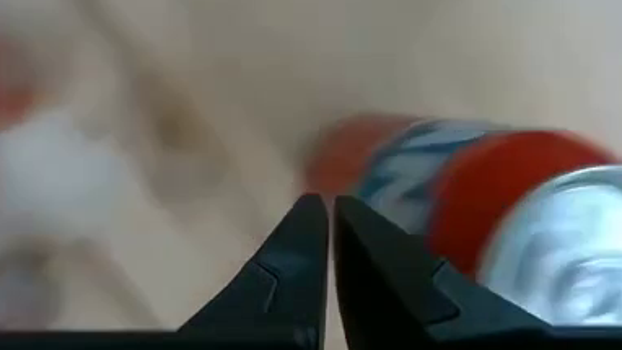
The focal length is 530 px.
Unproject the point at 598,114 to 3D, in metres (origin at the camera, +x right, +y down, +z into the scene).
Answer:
(0.139, -0.030, 0.259)

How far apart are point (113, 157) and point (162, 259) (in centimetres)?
7.6

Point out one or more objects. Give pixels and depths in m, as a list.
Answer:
- orange can (513, 210): 0.111 m

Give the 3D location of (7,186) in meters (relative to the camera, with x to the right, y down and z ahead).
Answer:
(-0.189, 0.007, 0.324)

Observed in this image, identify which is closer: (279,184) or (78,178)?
(78,178)

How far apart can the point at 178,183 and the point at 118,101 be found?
6.6cm

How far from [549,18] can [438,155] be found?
147 millimetres

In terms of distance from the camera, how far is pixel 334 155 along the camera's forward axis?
0.663ft

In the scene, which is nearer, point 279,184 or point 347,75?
point 347,75

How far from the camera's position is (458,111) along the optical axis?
23.9 centimetres

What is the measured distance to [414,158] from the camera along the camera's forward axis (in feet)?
0.480

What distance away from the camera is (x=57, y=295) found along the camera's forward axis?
0.341 metres

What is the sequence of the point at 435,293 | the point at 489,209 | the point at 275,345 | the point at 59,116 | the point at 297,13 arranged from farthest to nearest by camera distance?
the point at 59,116 > the point at 297,13 > the point at 489,209 > the point at 435,293 > the point at 275,345

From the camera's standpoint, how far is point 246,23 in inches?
8.17

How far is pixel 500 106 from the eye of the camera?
0.244 metres

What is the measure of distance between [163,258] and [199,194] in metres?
0.049

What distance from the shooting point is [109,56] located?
12.95 inches

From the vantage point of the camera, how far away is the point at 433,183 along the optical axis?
0.428 feet
